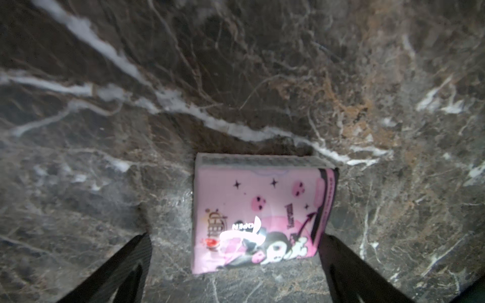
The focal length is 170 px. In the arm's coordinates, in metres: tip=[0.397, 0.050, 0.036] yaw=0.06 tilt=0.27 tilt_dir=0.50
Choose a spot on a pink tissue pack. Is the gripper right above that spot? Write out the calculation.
Pink tissue pack: at (262, 210)
Spot straight below the gripper: (238, 243)
Gap right in the image ~ 0.009 m
Gap up in the image ~ 0.028 m
Image right, in the arm's axes = (cos(yaw), sin(yaw)) = (cos(0.06), sin(0.06)) = (0.998, 0.060)
Image up, in the arm's axes = (-sin(yaw), cos(yaw)) = (-0.060, 0.998)
Move = gap right * image right + gap up * image up = 0.009 * (0.998, 0.060) + 0.028 * (-0.060, 0.998) = (0.007, 0.028) m
Goal = tip + move = (0.397, 0.050) + (0.007, 0.028) = (0.404, 0.078) m
Length of the move = sqrt(0.007**2 + 0.028**2) = 0.029 m
Lined up (within 0.02 m)? 0.029 >= 0.02, so no
